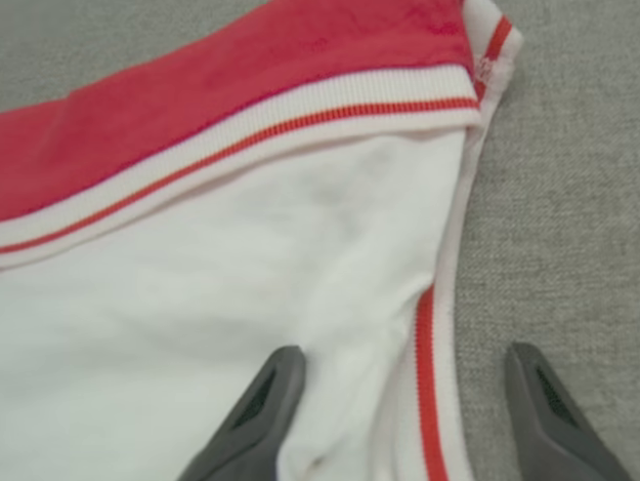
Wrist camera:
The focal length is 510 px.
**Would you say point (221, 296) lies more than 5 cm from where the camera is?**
yes

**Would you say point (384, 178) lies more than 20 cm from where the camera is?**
no

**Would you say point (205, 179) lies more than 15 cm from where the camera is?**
no

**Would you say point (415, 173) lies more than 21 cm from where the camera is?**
no

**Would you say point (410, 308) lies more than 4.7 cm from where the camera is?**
yes

